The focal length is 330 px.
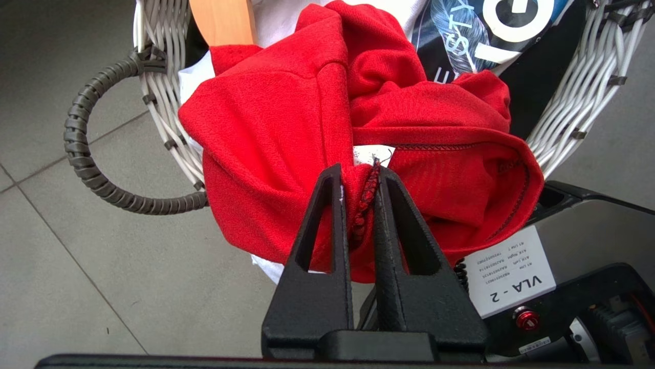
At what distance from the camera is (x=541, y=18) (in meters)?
0.227

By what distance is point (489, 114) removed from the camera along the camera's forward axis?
17.5cm

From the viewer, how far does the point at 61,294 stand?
0.699 m

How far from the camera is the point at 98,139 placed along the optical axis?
59.6 centimetres

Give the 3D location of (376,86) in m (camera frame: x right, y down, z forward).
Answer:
(0.027, -0.054, 0.177)

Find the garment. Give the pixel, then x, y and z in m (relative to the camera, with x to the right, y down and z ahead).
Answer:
(286,128), at (-0.018, -0.028, 0.157)

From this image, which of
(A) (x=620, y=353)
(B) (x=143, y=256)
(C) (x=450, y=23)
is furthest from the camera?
(B) (x=143, y=256)

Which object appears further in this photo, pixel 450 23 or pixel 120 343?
pixel 120 343

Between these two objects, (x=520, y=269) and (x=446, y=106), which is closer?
(x=446, y=106)

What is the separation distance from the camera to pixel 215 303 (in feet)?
2.296

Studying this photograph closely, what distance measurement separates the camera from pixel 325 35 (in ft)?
0.572

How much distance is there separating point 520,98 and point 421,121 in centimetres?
15.6

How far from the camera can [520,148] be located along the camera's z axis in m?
0.175

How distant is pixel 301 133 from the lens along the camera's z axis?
155 millimetres

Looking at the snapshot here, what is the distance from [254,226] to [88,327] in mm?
792

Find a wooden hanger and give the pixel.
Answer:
(222,20)

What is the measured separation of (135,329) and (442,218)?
2.559ft

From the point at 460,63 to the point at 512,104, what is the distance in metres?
0.065

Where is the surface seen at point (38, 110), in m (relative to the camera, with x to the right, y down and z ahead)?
(-0.499, -0.133, 0.579)
